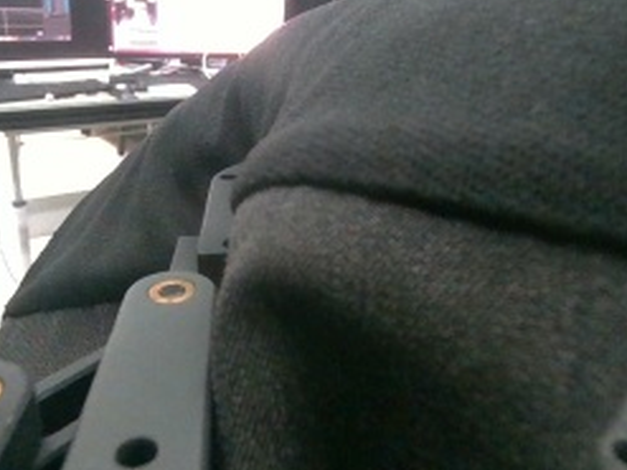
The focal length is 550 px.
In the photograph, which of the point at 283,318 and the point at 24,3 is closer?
the point at 283,318

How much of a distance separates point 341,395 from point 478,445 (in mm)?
15

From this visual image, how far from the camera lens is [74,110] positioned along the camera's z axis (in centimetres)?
117.3

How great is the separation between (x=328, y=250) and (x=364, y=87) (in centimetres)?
2.1

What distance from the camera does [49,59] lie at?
1.65 metres

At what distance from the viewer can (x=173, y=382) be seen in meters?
0.07

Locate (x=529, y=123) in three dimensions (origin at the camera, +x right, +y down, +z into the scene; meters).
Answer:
(0.022, -0.012, 0.059)

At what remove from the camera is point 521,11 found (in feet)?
0.21

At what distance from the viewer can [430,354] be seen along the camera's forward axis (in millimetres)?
58

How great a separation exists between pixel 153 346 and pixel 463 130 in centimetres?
4.9

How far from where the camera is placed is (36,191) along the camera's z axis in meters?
1.74

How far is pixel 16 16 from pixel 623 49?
6.050ft

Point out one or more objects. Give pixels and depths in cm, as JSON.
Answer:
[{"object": "dark garment", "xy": [501, 174], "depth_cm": 5.8}]

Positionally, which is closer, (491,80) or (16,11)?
(491,80)

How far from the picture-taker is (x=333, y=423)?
6.4cm

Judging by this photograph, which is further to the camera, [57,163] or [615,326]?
[57,163]

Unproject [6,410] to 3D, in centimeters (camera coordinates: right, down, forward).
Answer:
(-3.5, 2.0, 6.1)

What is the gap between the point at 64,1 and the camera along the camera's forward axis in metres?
1.62
